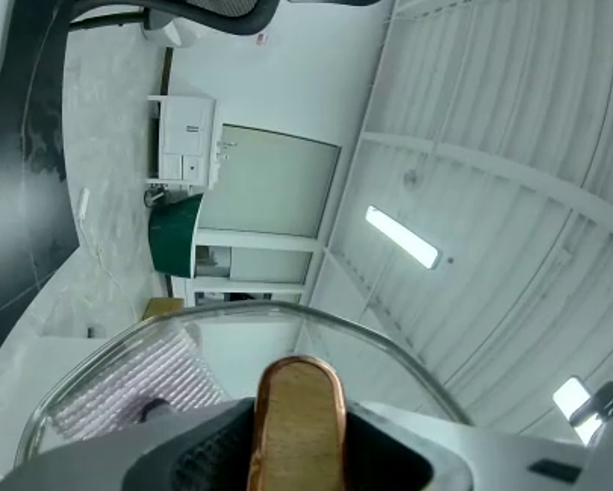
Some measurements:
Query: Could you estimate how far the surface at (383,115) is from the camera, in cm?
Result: roughly 309.7 cm
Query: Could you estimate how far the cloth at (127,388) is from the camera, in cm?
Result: roughly 10.7 cm
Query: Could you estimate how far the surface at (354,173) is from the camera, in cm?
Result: roughly 347.9 cm
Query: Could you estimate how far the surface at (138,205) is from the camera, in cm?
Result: roughly 217.0 cm
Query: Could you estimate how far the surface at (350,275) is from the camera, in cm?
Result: roughly 333.7 cm
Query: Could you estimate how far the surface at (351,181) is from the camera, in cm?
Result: roughly 351.7 cm
